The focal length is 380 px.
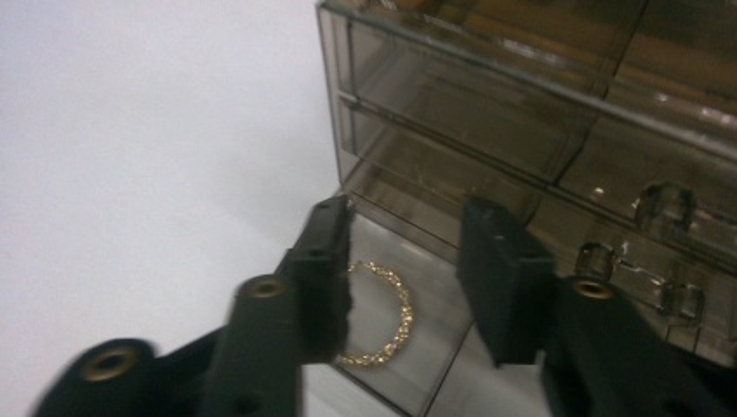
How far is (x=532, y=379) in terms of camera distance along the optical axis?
0.495 feet

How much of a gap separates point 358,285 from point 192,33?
0.23 metres

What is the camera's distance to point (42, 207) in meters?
0.20

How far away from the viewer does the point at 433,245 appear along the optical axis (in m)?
0.18

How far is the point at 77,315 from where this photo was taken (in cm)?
17.0

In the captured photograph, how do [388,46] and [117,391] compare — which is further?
[388,46]

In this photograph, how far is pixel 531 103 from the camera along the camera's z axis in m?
0.10

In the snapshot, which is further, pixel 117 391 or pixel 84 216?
pixel 84 216

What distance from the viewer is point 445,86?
10.8 cm

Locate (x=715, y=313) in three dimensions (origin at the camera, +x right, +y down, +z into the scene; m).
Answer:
(0.104, 0.032, 0.113)

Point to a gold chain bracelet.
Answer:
[381,317]

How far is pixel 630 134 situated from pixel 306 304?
8.2 cm

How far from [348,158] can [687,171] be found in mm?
115

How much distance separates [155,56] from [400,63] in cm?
22.5

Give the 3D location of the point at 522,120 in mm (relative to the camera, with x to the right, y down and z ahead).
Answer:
(42, -24, 102)

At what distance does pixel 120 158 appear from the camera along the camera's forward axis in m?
0.21

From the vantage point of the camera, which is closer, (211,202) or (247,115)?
(211,202)

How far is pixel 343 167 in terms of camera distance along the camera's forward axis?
0.17m
